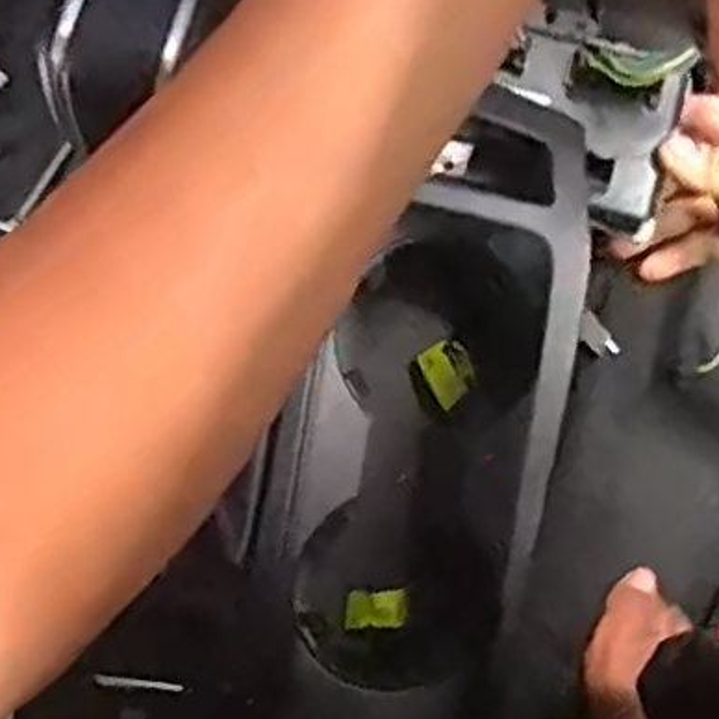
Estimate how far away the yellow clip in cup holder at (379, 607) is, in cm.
50.9
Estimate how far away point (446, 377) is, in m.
0.495
